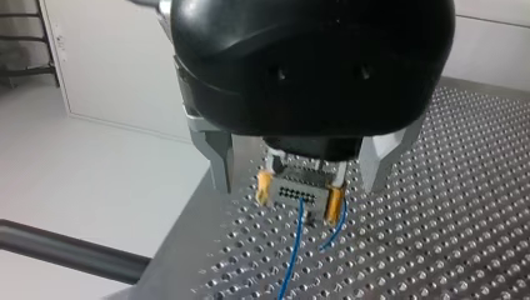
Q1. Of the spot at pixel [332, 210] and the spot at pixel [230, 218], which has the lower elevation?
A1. the spot at pixel [230, 218]

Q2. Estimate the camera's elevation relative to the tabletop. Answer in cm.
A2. 29.6 cm

